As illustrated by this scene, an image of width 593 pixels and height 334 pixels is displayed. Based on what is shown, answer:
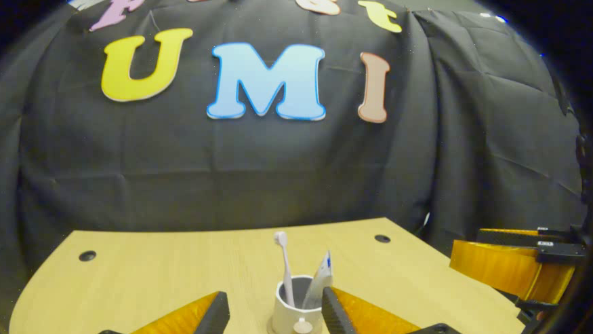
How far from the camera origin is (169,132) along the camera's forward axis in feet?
1.63

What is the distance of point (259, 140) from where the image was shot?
0.58 m

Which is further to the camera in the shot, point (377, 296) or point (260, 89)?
point (260, 89)

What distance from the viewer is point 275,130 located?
59.2 cm

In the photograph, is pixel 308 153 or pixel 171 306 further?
pixel 308 153

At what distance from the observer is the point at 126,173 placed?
0.47 m

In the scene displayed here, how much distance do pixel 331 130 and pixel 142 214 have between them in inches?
25.22

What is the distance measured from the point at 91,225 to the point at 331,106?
2.884ft

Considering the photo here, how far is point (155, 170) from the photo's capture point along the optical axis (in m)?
0.50

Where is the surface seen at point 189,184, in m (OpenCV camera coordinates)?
(-0.294, 0.047, 0.545)

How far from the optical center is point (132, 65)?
1.327ft

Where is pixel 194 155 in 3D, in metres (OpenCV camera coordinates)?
(-0.271, -0.042, 0.535)

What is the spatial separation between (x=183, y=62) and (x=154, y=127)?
0.712 ft

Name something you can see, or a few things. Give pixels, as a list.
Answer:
- white plastic cup [296,311]

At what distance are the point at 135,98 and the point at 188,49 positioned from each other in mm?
207

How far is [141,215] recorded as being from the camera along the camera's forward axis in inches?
19.97

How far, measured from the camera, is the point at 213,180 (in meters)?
0.57

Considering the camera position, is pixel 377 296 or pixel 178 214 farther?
pixel 178 214
